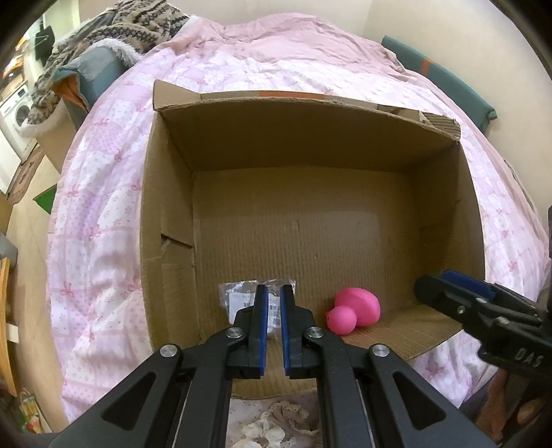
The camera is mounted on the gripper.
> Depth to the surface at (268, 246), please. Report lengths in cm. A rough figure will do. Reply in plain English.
Approximately 21 cm.
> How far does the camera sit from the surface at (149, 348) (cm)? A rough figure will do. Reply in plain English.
Close to 15 cm.
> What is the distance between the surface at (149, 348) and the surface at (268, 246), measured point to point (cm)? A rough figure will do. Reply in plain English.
Close to 16 cm.
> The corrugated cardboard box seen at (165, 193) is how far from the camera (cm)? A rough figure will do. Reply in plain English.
Roughly 13 cm.
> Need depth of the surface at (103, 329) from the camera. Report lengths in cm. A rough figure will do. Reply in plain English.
The camera is 15 cm from the surface at (103, 329).
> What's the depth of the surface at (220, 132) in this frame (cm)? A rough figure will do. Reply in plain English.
Roughly 15 cm from the viewpoint.
